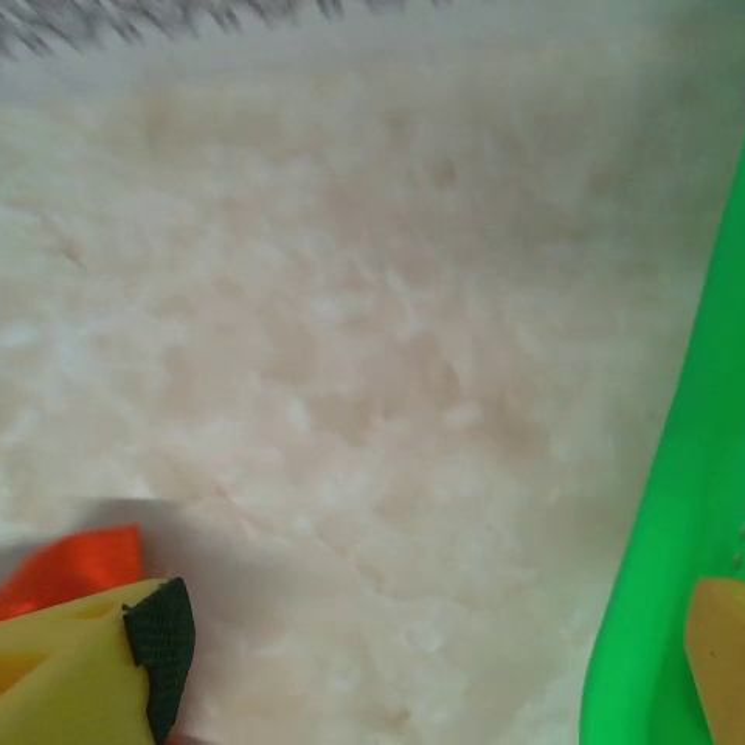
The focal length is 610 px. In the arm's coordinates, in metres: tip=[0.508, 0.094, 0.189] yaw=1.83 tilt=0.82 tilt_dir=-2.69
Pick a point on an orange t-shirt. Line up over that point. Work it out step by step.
Orange t-shirt: pixel (70, 562)
Where the gripper would land: (518, 603)
Offset right in the picture ≈ -0.191 m
Offset up in the picture ≈ 0.016 m
Picture right, in the arm's axes = (cos(yaw), sin(yaw)) = (cos(1.83), sin(1.83)) = (-0.256, 0.967)
Picture up, in the arm's axes = (-sin(yaw), cos(yaw)) = (-0.967, -0.256)
Move = offset right × picture right + offset up × picture up = -0.191 × (-0.256, 0.967) + 0.016 × (-0.967, -0.256) = (0.033, -0.189) m
Target = tip + move = (0.508, 0.094) + (0.033, -0.189) = (0.541, -0.095) m
Length of the move = √(0.033² + (-0.189)²) = 0.192 m
Lined up to begin with (within 0.02 m)? 0.192 ≥ 0.02, so no
